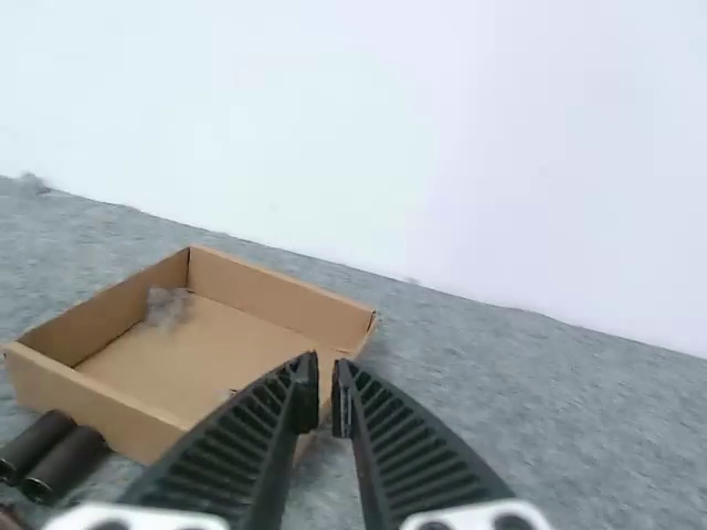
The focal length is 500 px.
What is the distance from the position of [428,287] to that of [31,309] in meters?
0.32

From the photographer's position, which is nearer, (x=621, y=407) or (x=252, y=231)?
(x=621, y=407)

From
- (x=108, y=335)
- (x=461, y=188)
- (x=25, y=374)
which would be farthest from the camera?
(x=461, y=188)

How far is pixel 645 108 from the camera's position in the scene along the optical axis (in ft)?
1.20

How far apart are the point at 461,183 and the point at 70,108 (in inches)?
14.74

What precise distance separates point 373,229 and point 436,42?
0.17 metres

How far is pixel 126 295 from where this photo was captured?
320mm

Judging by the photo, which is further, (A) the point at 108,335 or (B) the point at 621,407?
(B) the point at 621,407

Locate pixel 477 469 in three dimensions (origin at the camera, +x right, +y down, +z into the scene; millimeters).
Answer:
(19, 35, 85)

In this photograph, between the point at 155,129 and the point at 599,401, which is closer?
the point at 599,401

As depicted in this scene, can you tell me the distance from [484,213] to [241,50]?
24.7 centimetres

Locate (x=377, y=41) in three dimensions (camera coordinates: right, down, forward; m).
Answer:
(0.011, -0.176, 0.390)

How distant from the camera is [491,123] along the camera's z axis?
39.7 cm

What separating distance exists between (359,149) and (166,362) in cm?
23.4

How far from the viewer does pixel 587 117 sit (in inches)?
14.91

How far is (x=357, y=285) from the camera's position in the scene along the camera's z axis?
1.444ft

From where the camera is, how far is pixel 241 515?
0.08 metres

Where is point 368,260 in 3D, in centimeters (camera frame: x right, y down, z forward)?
(0.5, -0.6, 47.9)

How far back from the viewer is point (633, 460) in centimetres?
31.6

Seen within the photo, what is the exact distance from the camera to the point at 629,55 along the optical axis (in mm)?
355

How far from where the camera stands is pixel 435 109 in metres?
0.40

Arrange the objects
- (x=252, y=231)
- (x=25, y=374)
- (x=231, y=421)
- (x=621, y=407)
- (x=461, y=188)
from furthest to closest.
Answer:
(x=252, y=231), (x=461, y=188), (x=621, y=407), (x=25, y=374), (x=231, y=421)

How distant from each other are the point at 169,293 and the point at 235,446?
0.28 meters
